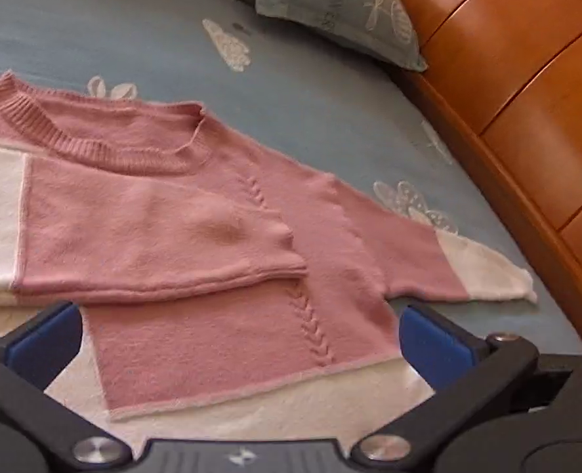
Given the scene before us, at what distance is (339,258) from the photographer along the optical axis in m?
0.45

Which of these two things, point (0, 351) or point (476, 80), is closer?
point (0, 351)

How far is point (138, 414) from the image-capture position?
0.791 feet

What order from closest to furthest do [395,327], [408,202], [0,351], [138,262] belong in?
[0,351] < [138,262] < [395,327] < [408,202]

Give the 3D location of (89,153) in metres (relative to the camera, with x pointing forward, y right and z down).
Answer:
(0.348, -0.153, -0.062)

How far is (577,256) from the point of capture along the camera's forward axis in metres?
0.78

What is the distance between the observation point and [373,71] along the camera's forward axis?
1034 mm

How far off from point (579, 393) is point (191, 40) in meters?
0.63

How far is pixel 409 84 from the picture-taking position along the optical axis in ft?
3.41

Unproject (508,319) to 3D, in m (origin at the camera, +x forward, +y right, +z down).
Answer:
(0.605, 0.292, 0.115)

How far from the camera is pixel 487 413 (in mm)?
76

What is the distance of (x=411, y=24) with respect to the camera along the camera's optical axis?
1058 mm

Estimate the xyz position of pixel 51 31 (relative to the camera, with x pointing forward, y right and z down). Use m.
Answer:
(0.426, -0.244, -0.208)

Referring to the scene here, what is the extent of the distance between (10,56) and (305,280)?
0.33 m

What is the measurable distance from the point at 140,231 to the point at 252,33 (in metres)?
0.54

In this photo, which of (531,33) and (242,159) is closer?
(242,159)

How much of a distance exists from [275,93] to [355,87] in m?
0.28

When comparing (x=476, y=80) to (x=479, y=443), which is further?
(x=476, y=80)

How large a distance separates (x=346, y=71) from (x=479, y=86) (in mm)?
292

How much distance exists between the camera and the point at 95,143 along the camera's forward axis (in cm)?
35.5

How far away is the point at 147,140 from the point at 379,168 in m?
0.38

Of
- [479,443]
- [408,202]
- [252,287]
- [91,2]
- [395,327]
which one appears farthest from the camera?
[408,202]

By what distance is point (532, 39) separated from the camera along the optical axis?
87.0 cm
